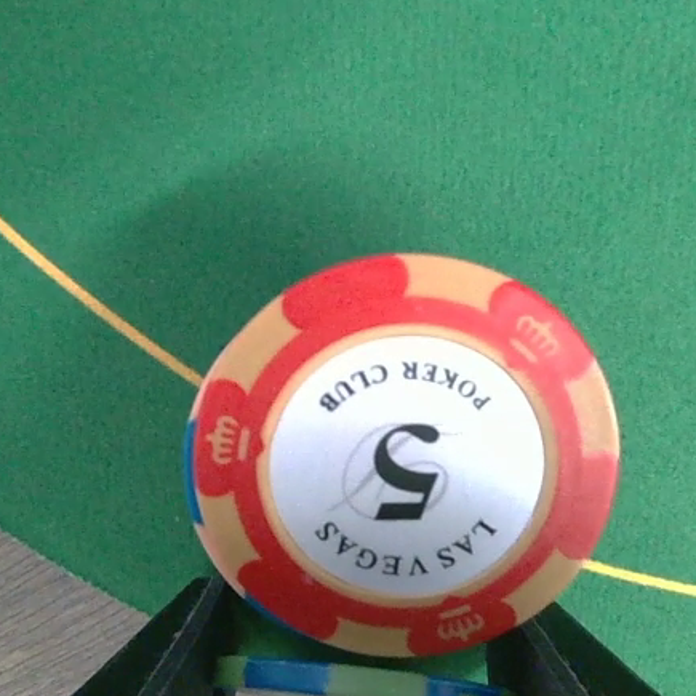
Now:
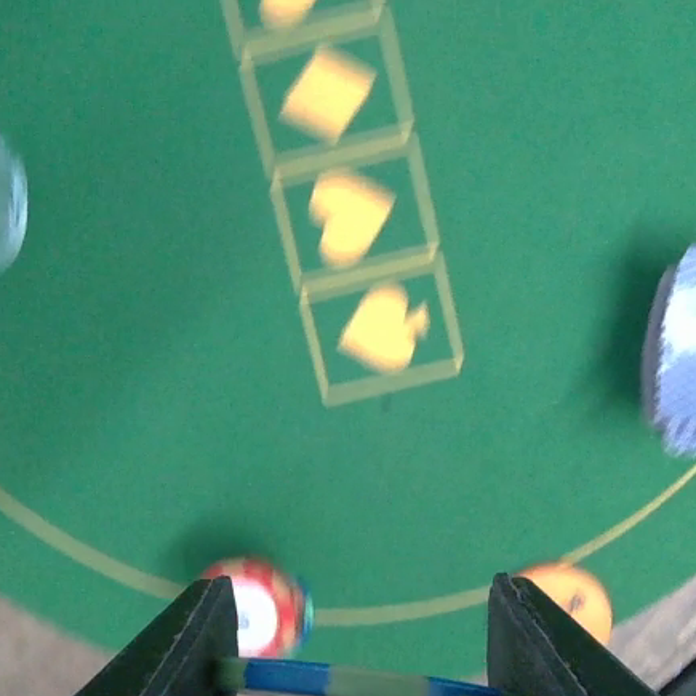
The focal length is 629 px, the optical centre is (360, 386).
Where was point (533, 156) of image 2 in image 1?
out of view
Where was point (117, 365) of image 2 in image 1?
out of view
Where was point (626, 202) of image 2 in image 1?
out of view
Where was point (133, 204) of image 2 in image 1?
out of view
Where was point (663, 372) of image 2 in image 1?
out of view
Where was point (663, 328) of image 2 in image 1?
out of view
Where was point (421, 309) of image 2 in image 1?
out of view
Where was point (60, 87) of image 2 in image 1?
out of view
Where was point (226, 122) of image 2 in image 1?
out of view
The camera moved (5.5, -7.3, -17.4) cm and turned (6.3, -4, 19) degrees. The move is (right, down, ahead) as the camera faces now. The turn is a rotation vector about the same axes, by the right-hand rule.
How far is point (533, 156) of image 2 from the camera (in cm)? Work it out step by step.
Same point in image 1: out of view, so can't triangulate
Estimated depth ≈ 23.7 cm
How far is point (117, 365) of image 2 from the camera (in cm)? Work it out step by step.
Same point in image 1: out of view, so can't triangulate
Estimated depth ≈ 24.9 cm
